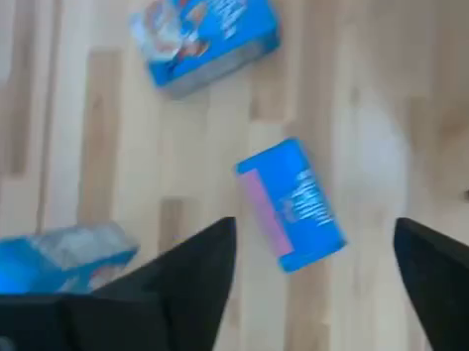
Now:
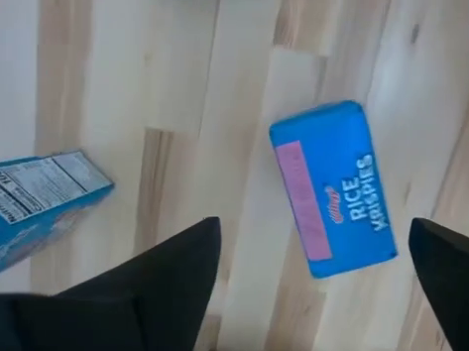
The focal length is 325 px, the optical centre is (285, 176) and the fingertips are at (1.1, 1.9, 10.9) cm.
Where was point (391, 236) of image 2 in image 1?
[336, 227]
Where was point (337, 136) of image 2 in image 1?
[282, 162]
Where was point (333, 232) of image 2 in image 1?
[291, 231]
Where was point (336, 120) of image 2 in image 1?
[280, 151]
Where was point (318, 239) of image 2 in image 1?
[280, 238]
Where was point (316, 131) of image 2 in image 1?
[268, 160]
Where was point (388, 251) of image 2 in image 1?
[336, 240]
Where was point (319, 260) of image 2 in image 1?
[285, 254]
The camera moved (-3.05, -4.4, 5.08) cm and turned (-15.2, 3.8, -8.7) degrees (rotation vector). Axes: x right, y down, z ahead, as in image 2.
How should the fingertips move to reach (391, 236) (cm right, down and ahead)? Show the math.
Same point in image 1: (336, 227)
Lens distortion: small
With the camera's turn undone = (336, 227) rotated by (15.2, -3.8, 8.7) degrees = (312, 146)
Parallax in y = 146 - 236 = -90 px
Pixels from centre = 146 - 176 = -30 px
Depth = (focal length * move down - pixels from centre * move ahead) / parallax = (325 * (-4.4) - (-30) * 5.08) / (-90) = (-1430 - (-152.4)) / (-90) = -1277.6 / (-90) = 14.2 cm
Right of the camera = (x - centre x) * depth / focal length = (391 - 285) * 14.2 / 325 = 4.6 cm
Down from the camera = (y - centre y) * depth / focal length = (236 - 176) * 14.2 / 325 = 2.6 cm
From the fingertips = (right, down, depth) - fingertips = (4.6, 2.6, 14.2) - (1.1, 1.9, 10.9) = (3.5, 0.7, 3.3) cm
Is that point where the fingertips would close? no
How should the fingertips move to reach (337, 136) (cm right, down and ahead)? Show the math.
Same point in image 1: (282, 162)
Lens distortion: small
With the camera's turn undone = (282, 162) rotated by (15.2, -3.8, 8.7) degrees = (269, 71)
Parallax in x = 269 - 337 = -68 px
Pixels from centre = 269 - 285 = -16 px
Depth = (focal length * move right - pixels from centre * move ahead) / parallax = (325 * (-3.05) - (-16) * 5.08) / (-68) = (-991.25 - (-81.28)) / (-68) = -909.97 / (-68) = 13.4 cm
Right of the camera = (x - centre x) * depth / focal length = (337 - 285) * 13.4 / 325 = 2.1 cm
Down from the camera = (y - centre y) * depth / focal length = (136 - 176) * 13.4 / 325 = -1.6 cm
From the fingertips = (right, down, depth) - fingertips = (2.1, -1.6, 13.4) - (1.1, 1.9, 10.9) = (1.0, -3.5, 2.5) cm
Is that point where the fingertips would close? no
